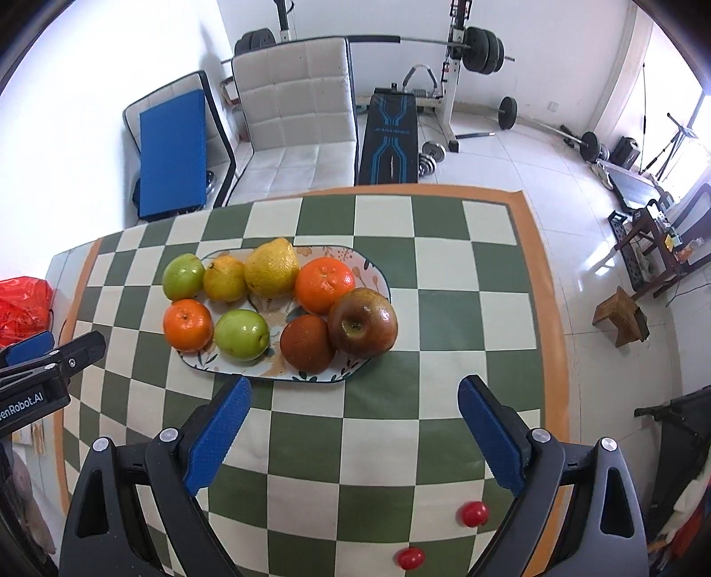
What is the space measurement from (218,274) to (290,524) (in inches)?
11.44

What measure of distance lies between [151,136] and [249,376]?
3.214 feet

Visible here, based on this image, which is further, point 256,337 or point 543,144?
point 543,144

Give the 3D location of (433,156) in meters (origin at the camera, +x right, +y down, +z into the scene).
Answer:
(0.441, -0.793, 1.314)

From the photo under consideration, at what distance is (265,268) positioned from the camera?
0.268m

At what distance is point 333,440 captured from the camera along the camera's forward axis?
259 mm

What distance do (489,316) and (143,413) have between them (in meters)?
0.471

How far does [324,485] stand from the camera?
24.0 centimetres

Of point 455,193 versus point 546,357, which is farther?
point 455,193

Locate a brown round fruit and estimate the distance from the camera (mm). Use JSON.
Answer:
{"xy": [307, 343], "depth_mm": 243}

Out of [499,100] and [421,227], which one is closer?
[421,227]

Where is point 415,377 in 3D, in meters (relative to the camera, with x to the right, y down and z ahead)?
(0.067, 0.082, 0.279)

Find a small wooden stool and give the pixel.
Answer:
(622, 315)

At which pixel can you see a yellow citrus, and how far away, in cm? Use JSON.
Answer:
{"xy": [225, 278], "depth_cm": 27.6}

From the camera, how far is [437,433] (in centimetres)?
25.4

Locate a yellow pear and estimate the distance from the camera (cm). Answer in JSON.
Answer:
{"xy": [272, 267], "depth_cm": 26.9}

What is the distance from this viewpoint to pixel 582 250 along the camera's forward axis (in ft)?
3.676

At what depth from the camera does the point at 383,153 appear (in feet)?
4.021

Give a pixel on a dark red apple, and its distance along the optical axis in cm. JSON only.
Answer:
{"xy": [362, 321], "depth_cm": 22.2}

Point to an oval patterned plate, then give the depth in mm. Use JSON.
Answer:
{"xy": [222, 366], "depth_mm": 272}

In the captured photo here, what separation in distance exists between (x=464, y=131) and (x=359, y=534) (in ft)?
6.854

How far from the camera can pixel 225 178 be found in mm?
862

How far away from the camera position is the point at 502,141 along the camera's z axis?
148.8 centimetres
